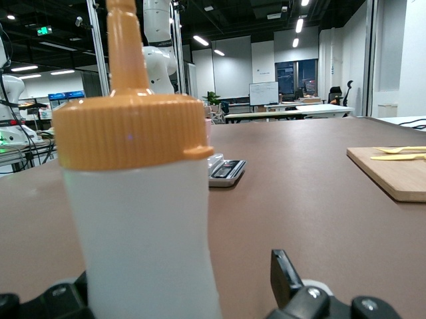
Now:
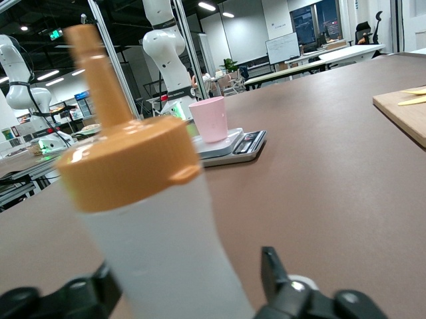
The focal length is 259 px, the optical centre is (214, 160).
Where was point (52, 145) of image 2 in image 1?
[11, 138]
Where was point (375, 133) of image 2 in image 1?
[349, 180]
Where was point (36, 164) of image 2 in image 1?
out of view
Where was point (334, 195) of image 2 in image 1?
[312, 230]
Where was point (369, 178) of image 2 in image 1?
[346, 219]
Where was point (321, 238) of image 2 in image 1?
[300, 271]
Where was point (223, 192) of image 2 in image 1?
hidden
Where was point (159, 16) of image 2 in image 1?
[157, 34]
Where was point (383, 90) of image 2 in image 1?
[355, 144]
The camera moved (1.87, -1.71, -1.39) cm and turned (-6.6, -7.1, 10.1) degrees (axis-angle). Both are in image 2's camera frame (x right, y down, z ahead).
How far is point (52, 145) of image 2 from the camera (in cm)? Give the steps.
In image 1: (11, 138)
Lens distortion: small
Without the rotation = (11, 138) rotated by (6.6, 7.1, -10.1) degrees = (54, 142)
Parallax in y = 142 - 145 = -3 px, too small to triangulate
Depth ~ 154.5 cm
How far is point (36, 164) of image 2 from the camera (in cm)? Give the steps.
In image 1: out of view, so can't triangulate
Depth ~ 134.6 cm
